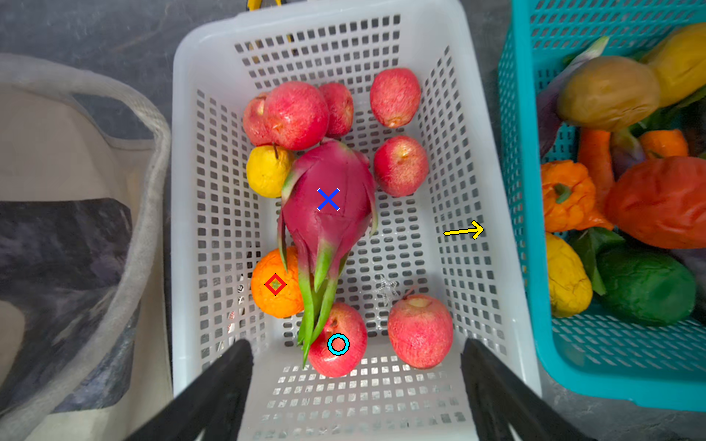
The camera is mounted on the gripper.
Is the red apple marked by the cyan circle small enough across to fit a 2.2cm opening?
no
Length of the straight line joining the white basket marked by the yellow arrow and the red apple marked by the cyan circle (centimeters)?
approx. 15.2cm
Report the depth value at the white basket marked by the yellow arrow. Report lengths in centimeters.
approx. 20.3cm
